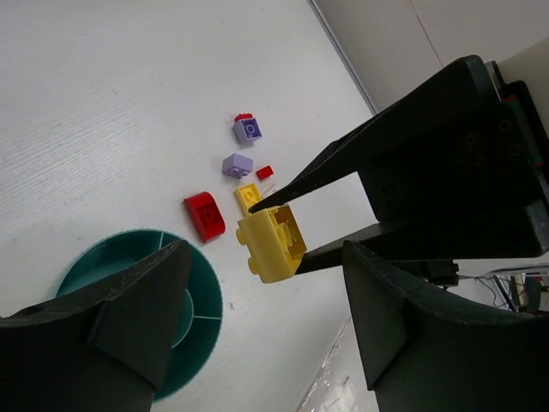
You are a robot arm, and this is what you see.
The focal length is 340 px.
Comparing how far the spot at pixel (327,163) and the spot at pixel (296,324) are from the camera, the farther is the spot at pixel (296,324).
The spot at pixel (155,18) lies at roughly 46.7 cm from the camera.
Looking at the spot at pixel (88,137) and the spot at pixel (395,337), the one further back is the spot at pixel (88,137).
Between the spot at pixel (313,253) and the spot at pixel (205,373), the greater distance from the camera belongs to the spot at pixel (205,373).
